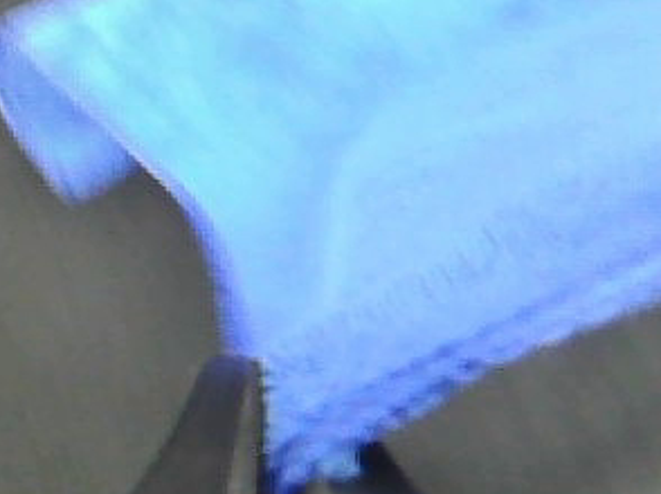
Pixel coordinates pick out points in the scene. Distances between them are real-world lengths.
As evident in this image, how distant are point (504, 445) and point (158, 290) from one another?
0.476ft

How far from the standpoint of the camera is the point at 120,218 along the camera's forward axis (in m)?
0.445

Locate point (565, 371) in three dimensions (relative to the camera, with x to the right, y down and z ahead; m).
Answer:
(0.087, 0.046, 0.428)

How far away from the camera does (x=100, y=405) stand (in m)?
0.437

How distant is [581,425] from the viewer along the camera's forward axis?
1.397 feet

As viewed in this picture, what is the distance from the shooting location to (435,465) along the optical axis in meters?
0.428

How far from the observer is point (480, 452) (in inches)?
16.87

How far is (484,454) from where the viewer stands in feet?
1.405

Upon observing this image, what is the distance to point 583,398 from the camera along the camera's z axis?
42.6 cm

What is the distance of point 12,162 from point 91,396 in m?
0.100

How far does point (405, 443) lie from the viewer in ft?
1.383

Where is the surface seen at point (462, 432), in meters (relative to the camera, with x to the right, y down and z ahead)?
(0.049, 0.069, 0.430)

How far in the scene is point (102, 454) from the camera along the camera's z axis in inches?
17.13

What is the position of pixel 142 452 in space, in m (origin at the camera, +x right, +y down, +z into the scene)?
(-0.073, 0.079, 0.435)
